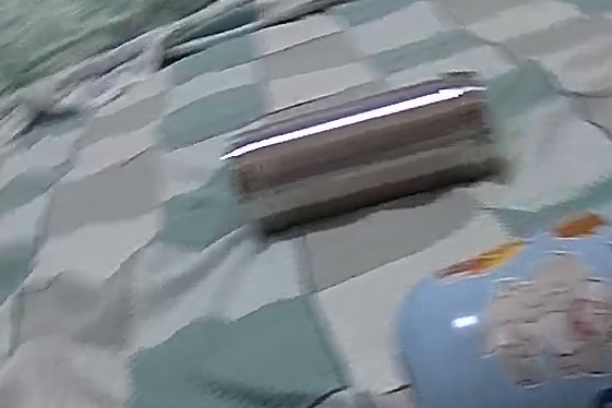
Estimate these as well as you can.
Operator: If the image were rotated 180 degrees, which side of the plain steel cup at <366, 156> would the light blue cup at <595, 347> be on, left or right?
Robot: Left.
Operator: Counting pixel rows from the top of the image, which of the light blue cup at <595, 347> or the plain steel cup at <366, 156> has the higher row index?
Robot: The light blue cup.
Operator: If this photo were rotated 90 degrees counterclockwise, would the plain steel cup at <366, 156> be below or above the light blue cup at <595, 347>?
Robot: Below.
